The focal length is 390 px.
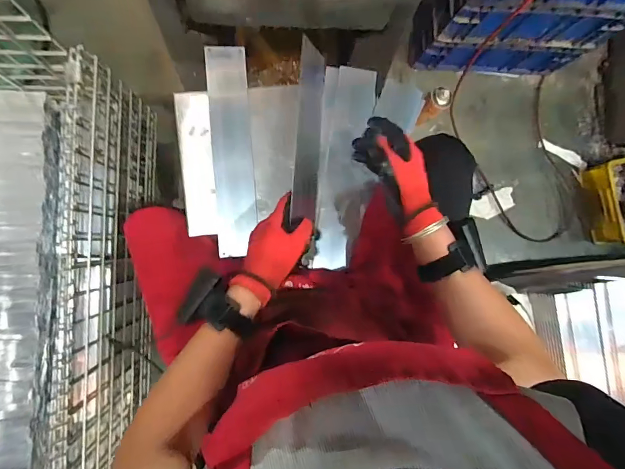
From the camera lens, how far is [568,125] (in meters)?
1.287

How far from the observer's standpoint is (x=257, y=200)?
60.8cm

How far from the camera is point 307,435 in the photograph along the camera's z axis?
0.258 meters

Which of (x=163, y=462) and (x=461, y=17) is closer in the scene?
(x=163, y=462)

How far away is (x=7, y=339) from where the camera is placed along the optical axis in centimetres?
104.1

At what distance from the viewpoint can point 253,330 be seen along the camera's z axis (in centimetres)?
48.5

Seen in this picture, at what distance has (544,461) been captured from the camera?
224 millimetres

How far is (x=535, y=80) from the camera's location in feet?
4.231

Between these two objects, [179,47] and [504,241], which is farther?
[504,241]

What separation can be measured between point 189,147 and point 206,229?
129mm

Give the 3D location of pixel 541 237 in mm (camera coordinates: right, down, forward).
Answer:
(764, 10, 1289)

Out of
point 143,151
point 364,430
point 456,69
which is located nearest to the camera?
point 364,430

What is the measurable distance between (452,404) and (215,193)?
46.0 centimetres

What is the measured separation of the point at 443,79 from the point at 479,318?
97.2cm

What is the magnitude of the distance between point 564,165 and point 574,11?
0.477 metres

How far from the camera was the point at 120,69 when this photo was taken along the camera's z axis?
1.080 m

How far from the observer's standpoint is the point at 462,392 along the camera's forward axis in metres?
0.259

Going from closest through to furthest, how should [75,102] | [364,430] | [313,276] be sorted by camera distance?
[364,430]
[313,276]
[75,102]

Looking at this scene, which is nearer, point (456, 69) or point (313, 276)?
point (313, 276)

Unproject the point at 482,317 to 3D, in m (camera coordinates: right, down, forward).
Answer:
(0.185, 0.090, 0.421)

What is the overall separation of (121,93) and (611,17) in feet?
3.836

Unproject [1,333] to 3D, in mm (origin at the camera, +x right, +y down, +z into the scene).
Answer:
(-830, 263, 1031)

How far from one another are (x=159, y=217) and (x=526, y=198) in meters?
1.149
